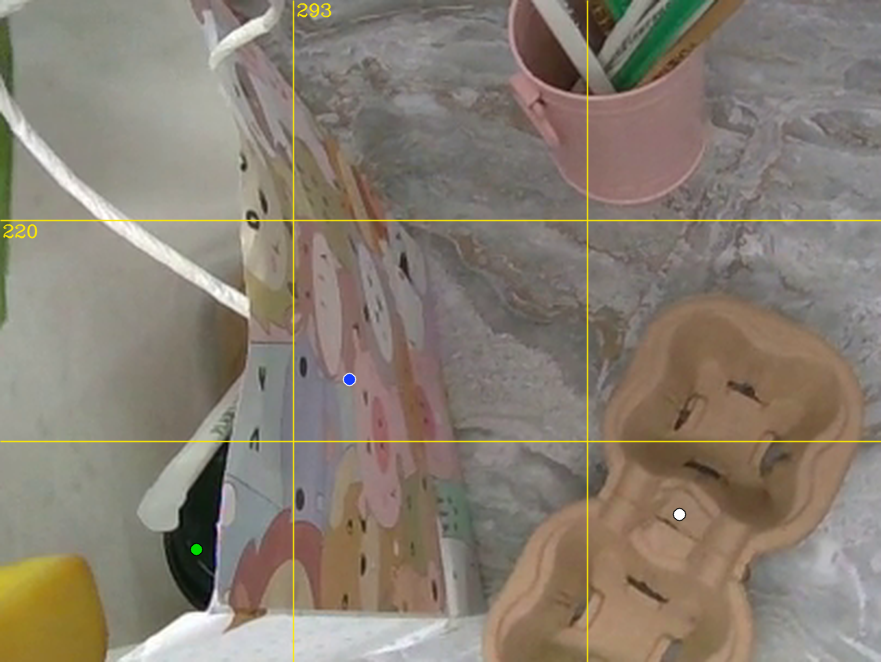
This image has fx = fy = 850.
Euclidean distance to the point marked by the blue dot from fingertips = 19.4cm
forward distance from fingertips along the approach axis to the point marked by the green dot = 18.9cm
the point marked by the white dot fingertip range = 29.5cm
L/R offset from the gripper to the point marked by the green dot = left by 12.6cm
